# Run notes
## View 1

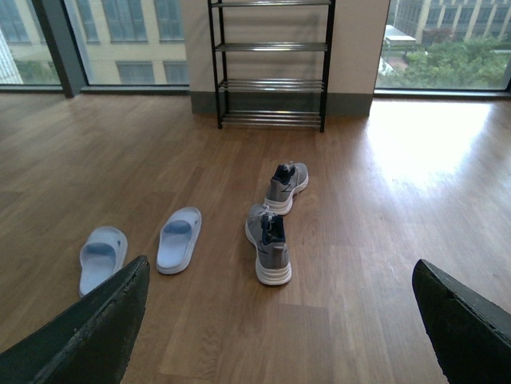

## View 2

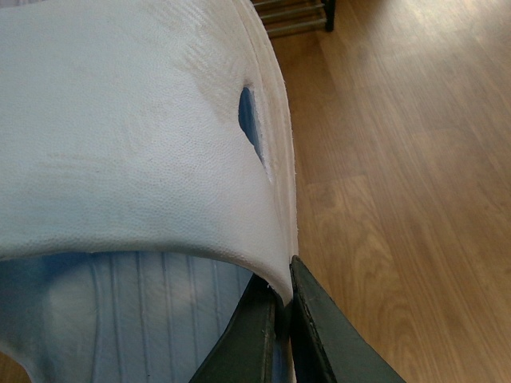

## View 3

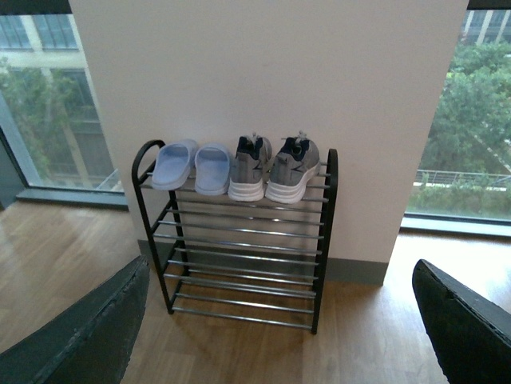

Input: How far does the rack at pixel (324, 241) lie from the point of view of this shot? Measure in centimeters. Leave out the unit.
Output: 76.7
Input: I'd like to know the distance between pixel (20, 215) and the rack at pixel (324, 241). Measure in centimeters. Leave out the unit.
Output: 156.2
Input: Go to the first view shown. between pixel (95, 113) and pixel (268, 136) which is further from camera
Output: pixel (95, 113)
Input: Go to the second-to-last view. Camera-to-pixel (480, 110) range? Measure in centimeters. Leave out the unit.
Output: 61.1
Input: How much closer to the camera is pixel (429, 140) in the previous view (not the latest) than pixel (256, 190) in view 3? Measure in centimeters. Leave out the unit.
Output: 12.7
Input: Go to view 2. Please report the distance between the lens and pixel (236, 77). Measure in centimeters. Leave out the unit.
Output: 7.8
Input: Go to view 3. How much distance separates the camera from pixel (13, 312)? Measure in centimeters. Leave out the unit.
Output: 109.8
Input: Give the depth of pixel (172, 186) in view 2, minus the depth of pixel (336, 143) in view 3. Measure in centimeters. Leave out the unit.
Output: -71.5
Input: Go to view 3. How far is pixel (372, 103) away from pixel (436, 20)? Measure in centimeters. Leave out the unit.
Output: 18.9
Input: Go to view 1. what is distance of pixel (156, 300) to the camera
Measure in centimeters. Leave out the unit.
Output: 71.2
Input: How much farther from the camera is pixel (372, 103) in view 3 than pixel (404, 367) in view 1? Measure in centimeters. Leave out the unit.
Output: 13.9
